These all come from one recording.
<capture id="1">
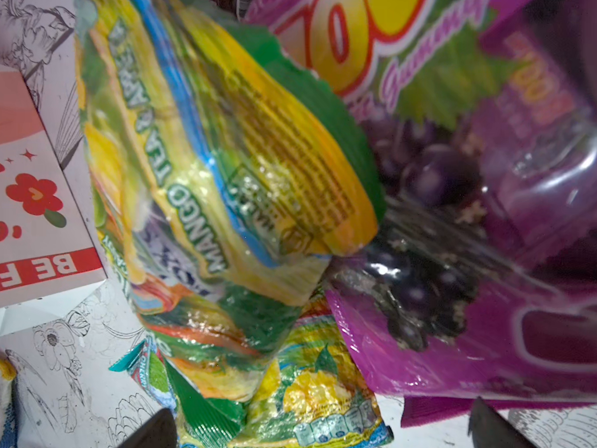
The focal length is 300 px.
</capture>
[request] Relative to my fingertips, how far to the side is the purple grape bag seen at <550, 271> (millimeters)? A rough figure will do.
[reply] right 51 millimeters
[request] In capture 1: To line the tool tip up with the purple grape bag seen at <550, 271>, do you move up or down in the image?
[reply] up
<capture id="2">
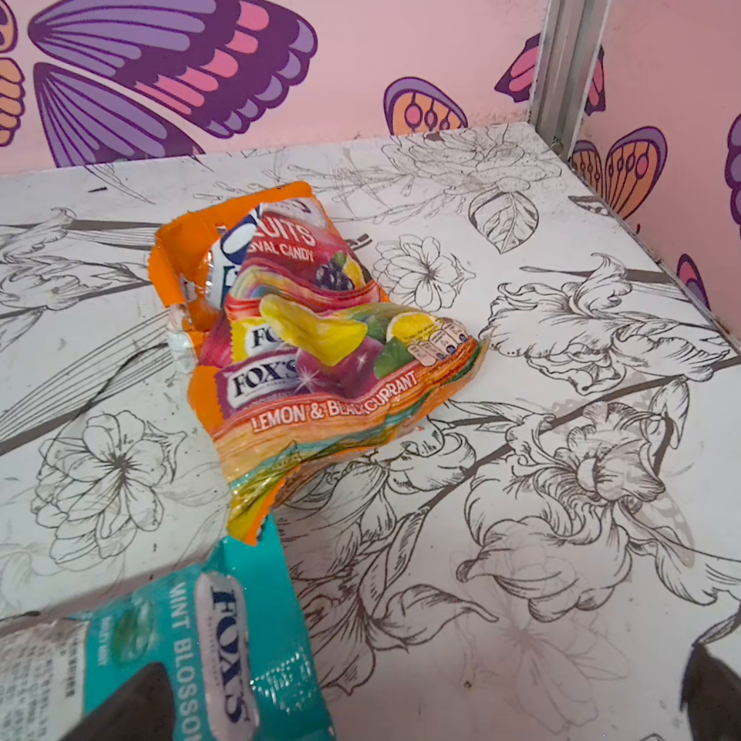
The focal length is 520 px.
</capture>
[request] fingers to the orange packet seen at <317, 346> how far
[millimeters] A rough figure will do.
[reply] 130 millimeters
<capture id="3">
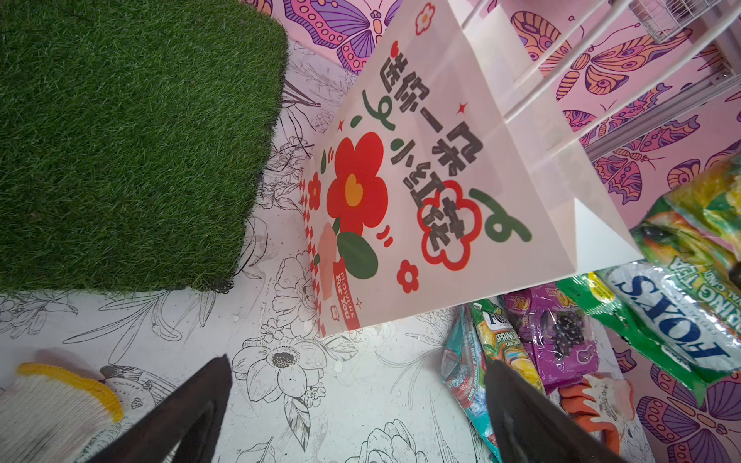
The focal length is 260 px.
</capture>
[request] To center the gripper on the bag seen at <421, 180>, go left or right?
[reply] right
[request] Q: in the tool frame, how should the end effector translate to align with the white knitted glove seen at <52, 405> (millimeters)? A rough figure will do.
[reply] left 223 millimeters, down 106 millimeters
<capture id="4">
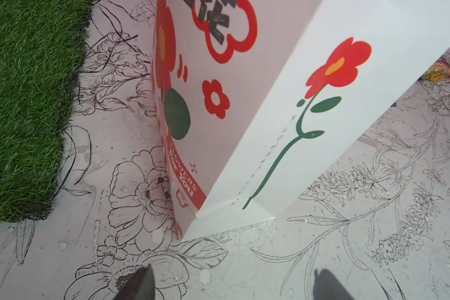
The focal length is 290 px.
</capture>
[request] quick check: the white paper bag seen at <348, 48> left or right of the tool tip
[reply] right
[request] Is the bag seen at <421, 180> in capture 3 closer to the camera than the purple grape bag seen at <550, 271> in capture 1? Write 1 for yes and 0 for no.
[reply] 0
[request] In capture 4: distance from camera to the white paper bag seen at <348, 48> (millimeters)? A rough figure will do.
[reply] 128 millimeters
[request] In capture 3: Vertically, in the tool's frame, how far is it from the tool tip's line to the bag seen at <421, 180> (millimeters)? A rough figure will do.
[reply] up 34 millimeters
